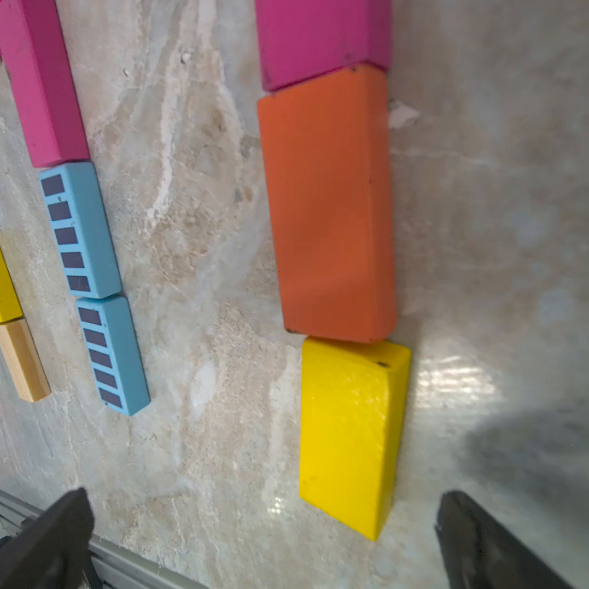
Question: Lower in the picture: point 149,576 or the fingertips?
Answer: point 149,576

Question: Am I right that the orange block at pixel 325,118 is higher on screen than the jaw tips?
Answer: yes

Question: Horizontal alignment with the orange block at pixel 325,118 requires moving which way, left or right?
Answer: right

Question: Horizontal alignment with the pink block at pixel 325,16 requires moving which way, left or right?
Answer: right

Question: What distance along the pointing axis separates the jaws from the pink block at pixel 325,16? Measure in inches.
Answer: 1.4 in

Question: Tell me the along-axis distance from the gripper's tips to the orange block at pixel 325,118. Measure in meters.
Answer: 0.033 m

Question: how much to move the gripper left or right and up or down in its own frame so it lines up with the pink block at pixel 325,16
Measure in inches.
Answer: right by 0.4 in, up by 4.1 in

